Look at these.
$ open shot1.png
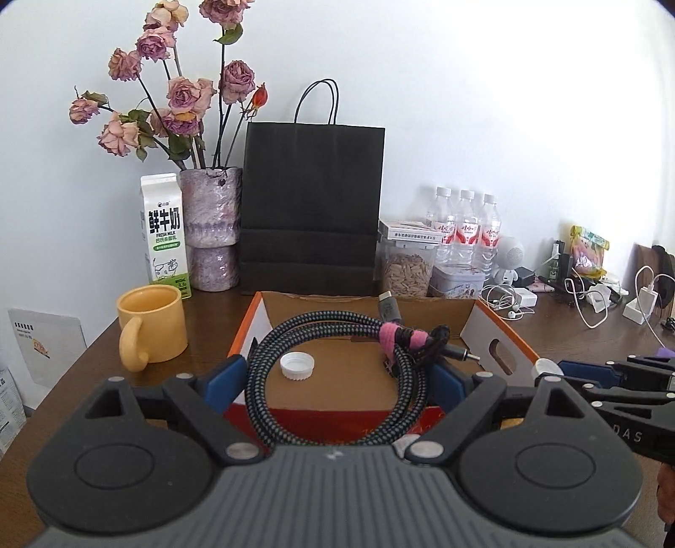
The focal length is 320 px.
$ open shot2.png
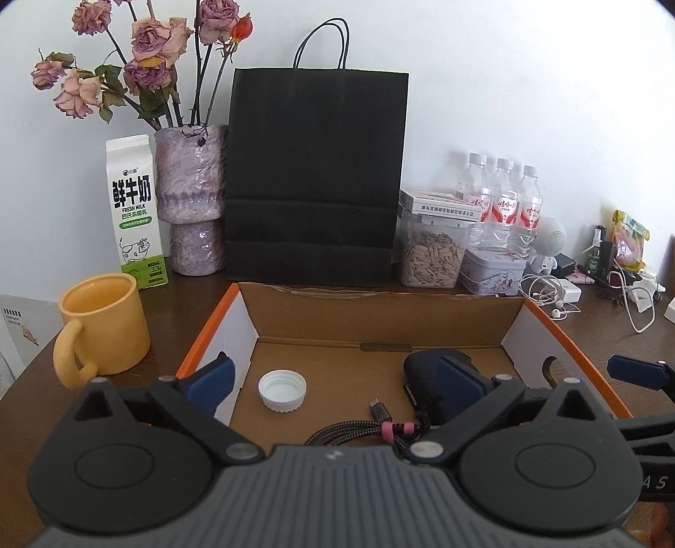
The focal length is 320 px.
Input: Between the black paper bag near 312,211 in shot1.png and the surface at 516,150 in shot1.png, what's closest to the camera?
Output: black paper bag near 312,211 in shot1.png
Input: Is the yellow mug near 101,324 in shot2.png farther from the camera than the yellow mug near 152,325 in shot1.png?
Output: No.
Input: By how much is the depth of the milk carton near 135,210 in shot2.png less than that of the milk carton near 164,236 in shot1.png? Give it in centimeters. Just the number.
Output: 11.3
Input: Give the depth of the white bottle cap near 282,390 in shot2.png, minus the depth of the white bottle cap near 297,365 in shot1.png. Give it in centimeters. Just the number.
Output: -10.8
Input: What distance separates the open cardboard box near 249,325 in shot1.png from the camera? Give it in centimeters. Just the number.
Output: 34.5
